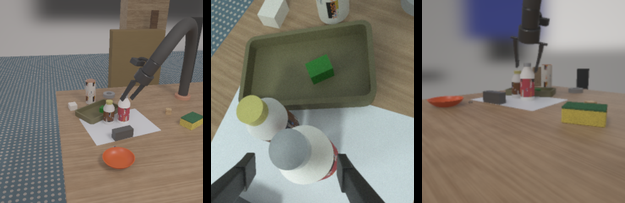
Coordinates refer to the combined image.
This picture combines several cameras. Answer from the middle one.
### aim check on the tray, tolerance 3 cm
nope

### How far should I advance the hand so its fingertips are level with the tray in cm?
17.7 cm more.

